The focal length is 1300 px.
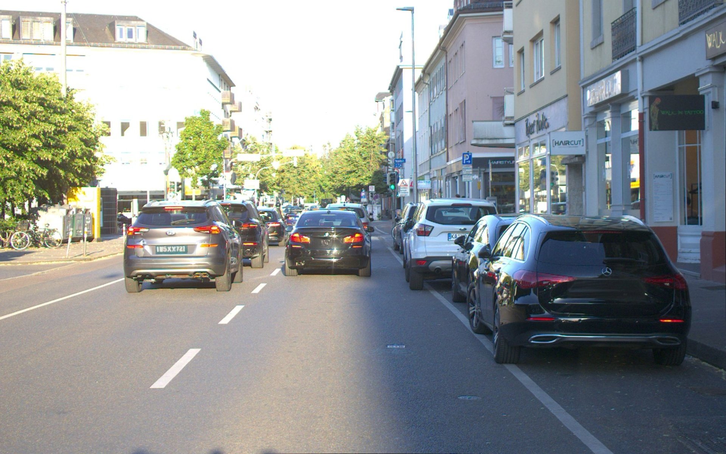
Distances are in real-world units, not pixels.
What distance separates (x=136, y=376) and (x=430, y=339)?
421cm

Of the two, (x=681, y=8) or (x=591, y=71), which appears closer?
(x=681, y=8)

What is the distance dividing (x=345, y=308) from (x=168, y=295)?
4067 mm

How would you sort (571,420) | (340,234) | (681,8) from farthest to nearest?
1. (340,234)
2. (681,8)
3. (571,420)

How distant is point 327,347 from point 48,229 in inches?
1587

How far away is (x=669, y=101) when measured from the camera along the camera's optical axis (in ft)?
72.0

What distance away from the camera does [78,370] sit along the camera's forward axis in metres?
12.4

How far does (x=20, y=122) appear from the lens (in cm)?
4851

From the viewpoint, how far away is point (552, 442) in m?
8.66

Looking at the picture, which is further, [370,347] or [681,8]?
[681,8]

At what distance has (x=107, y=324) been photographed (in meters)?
17.1

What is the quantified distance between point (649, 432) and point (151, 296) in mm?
14481

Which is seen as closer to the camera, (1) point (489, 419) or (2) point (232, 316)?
(1) point (489, 419)

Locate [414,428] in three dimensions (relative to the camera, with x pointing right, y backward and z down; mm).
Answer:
(380, -9162, 1446)

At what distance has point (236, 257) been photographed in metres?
22.9

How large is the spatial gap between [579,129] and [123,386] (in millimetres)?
26222

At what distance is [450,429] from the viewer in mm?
9138

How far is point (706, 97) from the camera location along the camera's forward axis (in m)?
22.0

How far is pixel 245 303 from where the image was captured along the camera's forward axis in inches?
803

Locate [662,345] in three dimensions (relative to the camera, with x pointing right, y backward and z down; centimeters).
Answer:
(271, -1161, 110)

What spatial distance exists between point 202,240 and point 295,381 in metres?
11.3

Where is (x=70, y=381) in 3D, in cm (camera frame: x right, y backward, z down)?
(-258, -1155, 141)

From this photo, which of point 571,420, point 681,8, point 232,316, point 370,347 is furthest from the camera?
point 681,8
